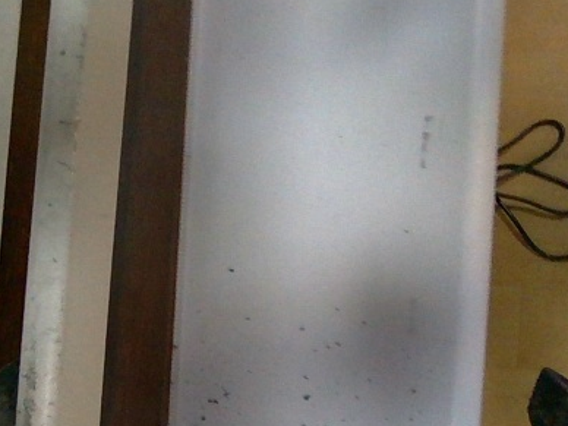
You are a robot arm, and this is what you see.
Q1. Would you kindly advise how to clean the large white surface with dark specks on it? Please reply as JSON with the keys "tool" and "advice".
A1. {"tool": "soft cloth", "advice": "Wipe gently to lift the dark specks without scratching the surface."}

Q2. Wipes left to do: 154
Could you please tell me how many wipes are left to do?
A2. There are 154 wipes left to do.

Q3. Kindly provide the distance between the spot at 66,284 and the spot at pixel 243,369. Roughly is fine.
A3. about 163 millimeters

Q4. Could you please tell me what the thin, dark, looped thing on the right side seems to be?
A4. A black cord or cable

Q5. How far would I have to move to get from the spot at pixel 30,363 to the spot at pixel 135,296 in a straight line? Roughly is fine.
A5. about 131 millimeters

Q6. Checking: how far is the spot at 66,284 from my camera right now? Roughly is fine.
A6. about 84 millimeters

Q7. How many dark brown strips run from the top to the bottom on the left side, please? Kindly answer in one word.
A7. Two

